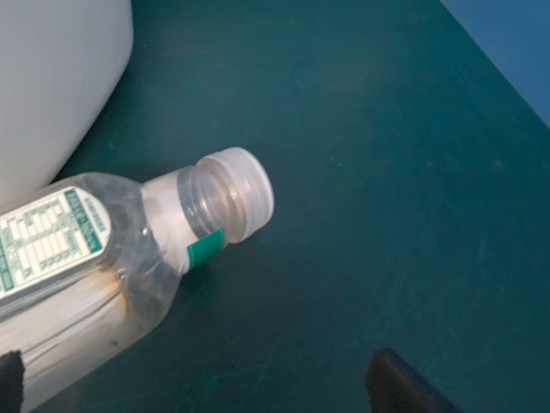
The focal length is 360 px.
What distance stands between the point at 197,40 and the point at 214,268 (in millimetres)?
165

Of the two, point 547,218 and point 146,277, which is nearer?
point 146,277

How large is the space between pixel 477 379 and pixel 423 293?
0.111 ft

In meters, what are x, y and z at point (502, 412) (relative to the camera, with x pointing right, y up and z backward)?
(0.083, -0.073, -0.174)

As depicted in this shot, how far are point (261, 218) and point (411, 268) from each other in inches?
3.02

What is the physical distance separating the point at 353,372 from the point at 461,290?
0.214 feet

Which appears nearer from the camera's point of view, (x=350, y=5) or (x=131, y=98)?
(x=131, y=98)

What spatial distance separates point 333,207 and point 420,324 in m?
0.061

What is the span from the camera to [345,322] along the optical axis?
7.00 inches

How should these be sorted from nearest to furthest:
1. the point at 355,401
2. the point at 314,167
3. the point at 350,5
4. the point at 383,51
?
the point at 355,401 → the point at 314,167 → the point at 383,51 → the point at 350,5

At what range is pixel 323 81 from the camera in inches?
9.90

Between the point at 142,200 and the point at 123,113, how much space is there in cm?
9.9

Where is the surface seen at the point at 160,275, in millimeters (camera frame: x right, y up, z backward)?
(-43, -23, -131)

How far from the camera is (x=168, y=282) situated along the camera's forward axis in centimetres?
13.6

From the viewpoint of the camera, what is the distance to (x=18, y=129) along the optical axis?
0.131 metres

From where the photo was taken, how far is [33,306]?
99 millimetres

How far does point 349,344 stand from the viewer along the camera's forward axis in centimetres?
17.4

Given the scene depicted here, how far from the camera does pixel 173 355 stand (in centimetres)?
15.5

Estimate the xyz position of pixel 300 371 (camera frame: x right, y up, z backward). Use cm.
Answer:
(0.8, -6.2, -16.4)

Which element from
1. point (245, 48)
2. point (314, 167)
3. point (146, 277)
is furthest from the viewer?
point (245, 48)

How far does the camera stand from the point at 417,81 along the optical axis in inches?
10.49

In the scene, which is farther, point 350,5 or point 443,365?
point 350,5

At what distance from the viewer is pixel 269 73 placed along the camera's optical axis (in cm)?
24.8
